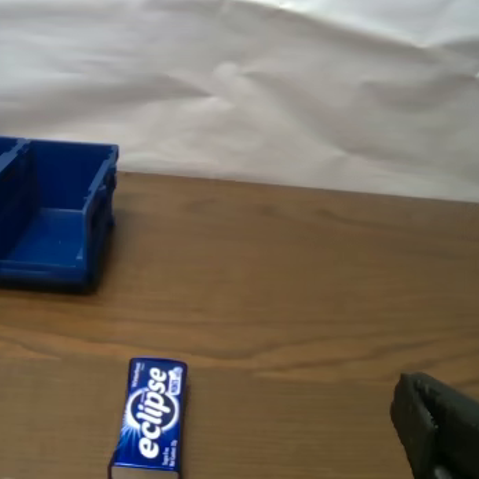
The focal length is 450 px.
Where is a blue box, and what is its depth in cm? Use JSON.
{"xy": [146, 457], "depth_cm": 23.9}
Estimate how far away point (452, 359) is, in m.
0.354
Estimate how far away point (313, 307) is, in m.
0.396
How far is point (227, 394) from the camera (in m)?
0.306
